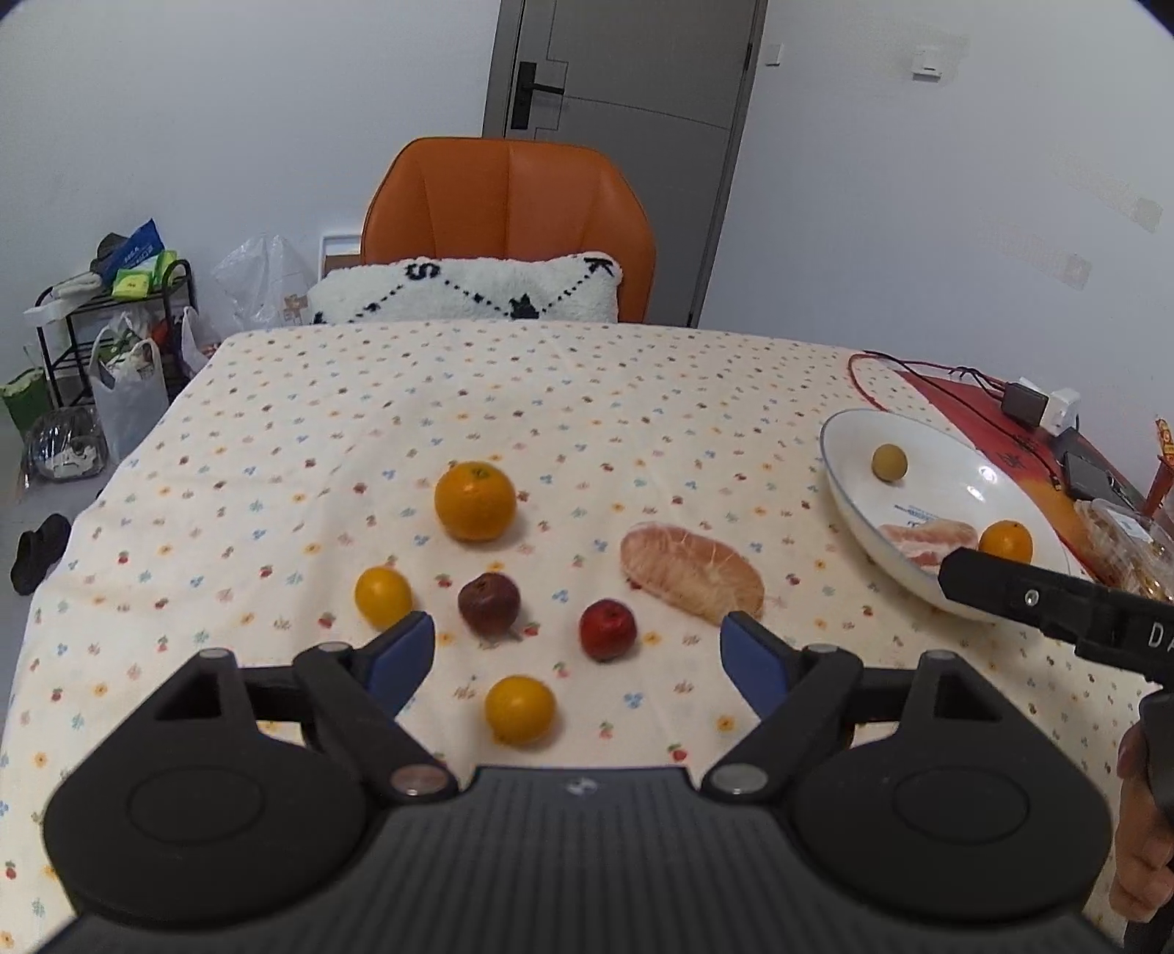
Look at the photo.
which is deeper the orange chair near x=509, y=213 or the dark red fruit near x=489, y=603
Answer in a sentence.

In terms of distance to the camera, between the orange chair near x=509, y=213 and the dark red fruit near x=489, y=603 the larger belongs to the orange chair.

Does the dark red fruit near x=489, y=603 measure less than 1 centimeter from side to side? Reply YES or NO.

NO

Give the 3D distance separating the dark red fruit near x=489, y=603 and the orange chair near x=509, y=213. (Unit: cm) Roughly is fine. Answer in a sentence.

The real-world distance between the dark red fruit near x=489, y=603 and the orange chair near x=509, y=213 is approximately 81 centimeters.

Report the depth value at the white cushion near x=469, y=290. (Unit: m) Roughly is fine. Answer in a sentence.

The distance from the camera to the white cushion near x=469, y=290 is 0.73 meters.

